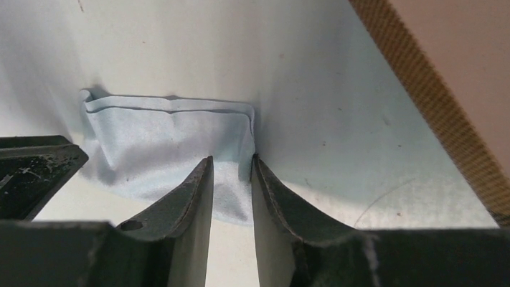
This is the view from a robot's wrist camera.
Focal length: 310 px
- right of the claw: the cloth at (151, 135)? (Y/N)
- N.
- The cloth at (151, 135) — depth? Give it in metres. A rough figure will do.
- That's 0.18 meters.
